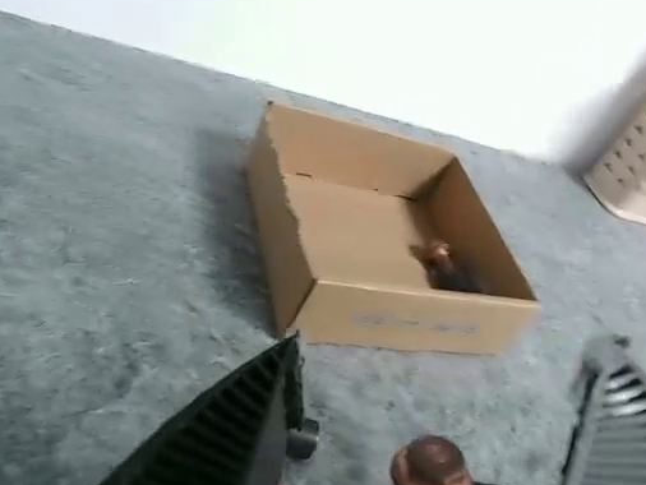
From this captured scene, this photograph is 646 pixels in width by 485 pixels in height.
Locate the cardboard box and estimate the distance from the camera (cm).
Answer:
(401, 328), 32.0 cm

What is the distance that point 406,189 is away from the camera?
0.45 metres

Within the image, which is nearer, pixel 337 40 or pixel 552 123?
pixel 337 40

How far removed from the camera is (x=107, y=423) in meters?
0.24

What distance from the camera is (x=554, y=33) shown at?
53.3 cm

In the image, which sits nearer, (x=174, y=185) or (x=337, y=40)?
(x=174, y=185)

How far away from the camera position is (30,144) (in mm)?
335

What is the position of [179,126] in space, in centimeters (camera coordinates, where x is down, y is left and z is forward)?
(-8.0, 10.0, 40.7)

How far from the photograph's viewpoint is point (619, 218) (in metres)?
0.62

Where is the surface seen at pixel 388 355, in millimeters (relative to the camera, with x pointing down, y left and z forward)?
(66, -38, 331)

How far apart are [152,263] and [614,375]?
25.3 cm

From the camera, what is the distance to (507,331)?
0.35 meters

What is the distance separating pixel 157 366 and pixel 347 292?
96mm

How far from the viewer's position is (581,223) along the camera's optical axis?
22.49 inches

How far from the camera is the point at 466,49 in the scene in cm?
52.4

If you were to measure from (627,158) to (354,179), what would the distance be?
1.146 ft

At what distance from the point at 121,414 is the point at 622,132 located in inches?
24.08

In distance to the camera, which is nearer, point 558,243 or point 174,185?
point 174,185
